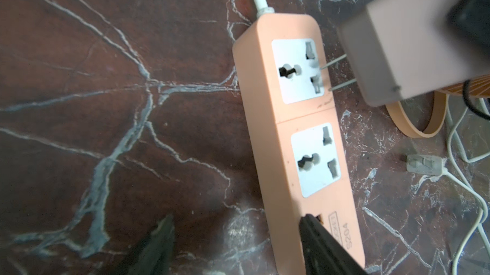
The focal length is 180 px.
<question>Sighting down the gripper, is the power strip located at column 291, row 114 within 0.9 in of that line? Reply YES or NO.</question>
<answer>NO</answer>
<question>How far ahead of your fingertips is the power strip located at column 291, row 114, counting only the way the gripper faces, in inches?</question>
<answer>1.2</answer>
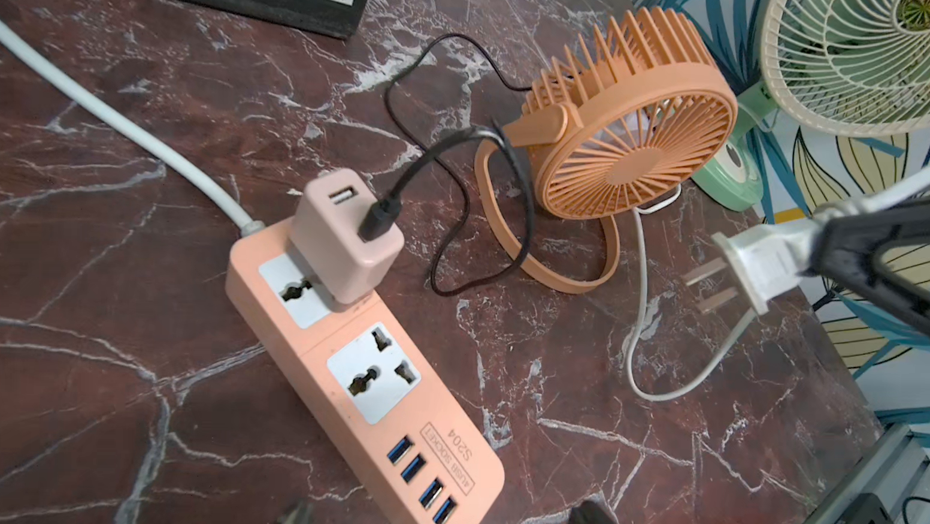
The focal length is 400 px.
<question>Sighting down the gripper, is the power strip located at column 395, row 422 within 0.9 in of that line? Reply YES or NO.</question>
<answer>NO</answer>
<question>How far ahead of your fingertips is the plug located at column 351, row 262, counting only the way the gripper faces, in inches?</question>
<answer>3.2</answer>
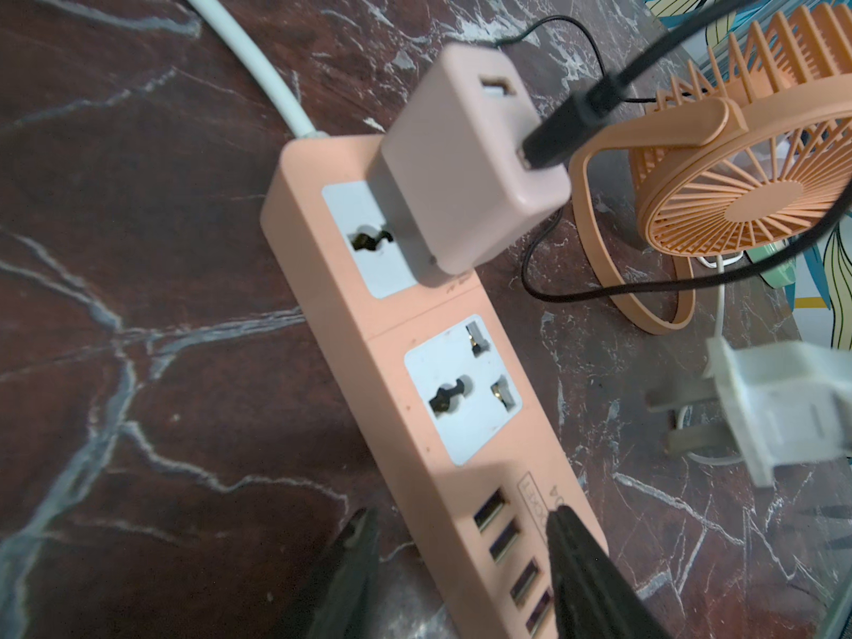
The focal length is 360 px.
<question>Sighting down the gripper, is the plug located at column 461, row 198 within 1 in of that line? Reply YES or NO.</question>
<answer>NO</answer>
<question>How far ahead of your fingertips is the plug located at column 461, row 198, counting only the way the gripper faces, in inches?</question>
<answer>1.1</answer>
